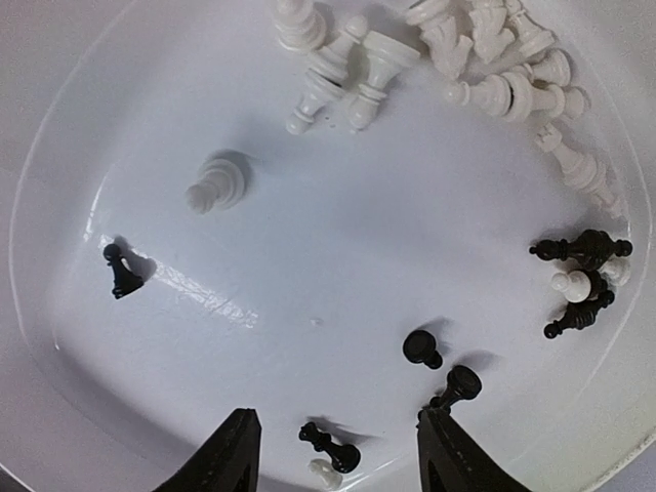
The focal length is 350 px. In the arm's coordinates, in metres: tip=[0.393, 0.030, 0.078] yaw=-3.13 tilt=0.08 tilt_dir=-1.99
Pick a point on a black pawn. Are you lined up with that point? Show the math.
Black pawn: at (420, 345)
Spot straight below the gripper: (332, 318)
Gap right in the image ≈ 0.039 m
Gap up in the image ≈ -0.011 m
Image right, in the arm's axes = (cos(yaw), sin(yaw)) = (cos(-3.13), sin(-3.13)) = (-1.000, -0.012)
Image up, in the arm's axes = (-sin(yaw), cos(yaw)) = (0.012, -1.000)
Move = gap right * image right + gap up * image up = 0.039 * (-1.000, -0.012) + (-0.011) * (0.012, -1.000) = (-0.039, 0.011) m
New position = tip + move = (0.393, 0.030) + (-0.039, 0.011) = (0.354, 0.041) m
Length of the move = sqrt((-0.039)^2 + 0.011^2) = 0.041 m
Lined up (within 0.02 m)? 0.041 >= 0.02, so no
